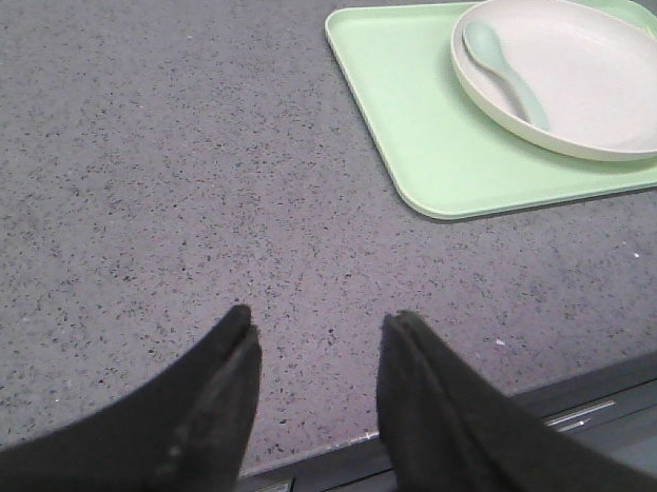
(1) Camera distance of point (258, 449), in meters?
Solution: It's 0.269 m away.
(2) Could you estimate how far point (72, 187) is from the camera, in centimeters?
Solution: Its depth is about 35.5 cm.
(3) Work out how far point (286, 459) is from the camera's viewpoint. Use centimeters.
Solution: 26.8 cm from the camera.
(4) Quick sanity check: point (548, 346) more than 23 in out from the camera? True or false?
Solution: False
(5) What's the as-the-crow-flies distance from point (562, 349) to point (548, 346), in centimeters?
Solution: Roughly 0.9 cm.
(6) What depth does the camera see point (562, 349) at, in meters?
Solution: About 0.321 m from the camera.
